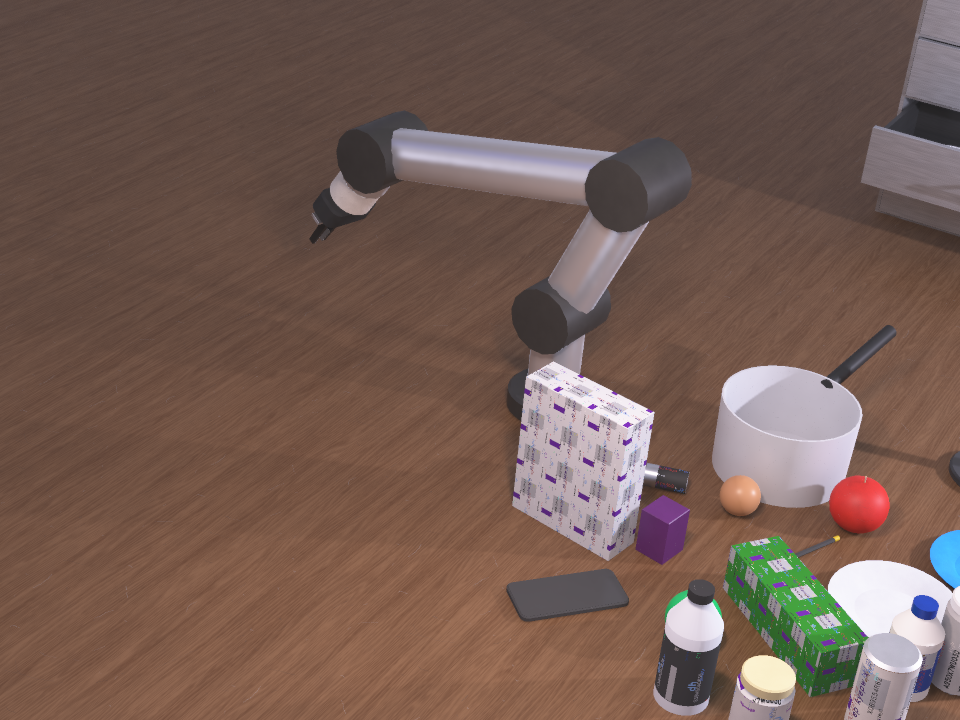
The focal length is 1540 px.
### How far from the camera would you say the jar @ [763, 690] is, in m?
1.72 meters

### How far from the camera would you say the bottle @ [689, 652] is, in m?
1.76 meters

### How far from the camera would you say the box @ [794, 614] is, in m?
1.87 meters

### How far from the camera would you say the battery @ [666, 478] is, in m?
2.18 meters

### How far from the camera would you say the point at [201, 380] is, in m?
2.35 meters

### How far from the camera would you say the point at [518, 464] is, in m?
2.10 meters

